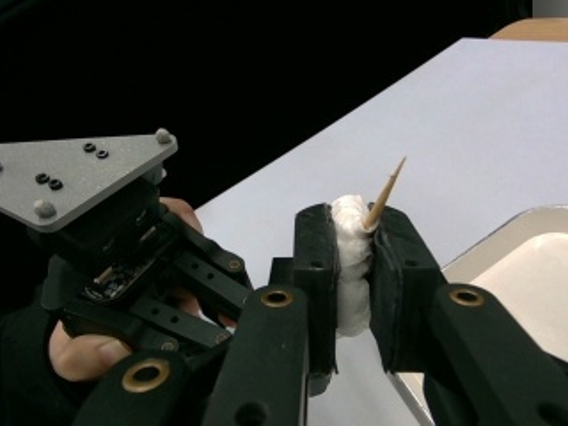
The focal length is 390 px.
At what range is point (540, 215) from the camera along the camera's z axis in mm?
236

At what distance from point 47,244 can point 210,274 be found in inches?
2.77

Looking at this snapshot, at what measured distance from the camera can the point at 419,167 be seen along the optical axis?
36.5 cm

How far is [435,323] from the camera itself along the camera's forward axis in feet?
0.216

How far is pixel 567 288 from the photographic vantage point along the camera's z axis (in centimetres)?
20.6

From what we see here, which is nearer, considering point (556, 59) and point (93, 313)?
point (93, 313)

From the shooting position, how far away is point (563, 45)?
1.313 ft

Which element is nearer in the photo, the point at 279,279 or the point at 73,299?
the point at 279,279

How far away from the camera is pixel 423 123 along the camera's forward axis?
1.392 ft

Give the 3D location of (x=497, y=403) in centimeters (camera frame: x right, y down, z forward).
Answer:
(2.7, 2.4, 4.6)

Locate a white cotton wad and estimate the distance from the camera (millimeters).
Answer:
[350, 258], 96 millimeters

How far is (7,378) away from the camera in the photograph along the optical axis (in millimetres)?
244

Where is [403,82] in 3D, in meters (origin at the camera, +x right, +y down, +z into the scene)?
(0.170, -0.185, 0.534)

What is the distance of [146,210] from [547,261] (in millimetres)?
231

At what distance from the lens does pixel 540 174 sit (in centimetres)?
28.1

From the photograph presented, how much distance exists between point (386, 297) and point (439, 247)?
0.217 meters

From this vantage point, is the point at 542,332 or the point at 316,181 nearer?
the point at 542,332

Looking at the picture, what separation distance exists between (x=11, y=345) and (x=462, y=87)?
1.578ft
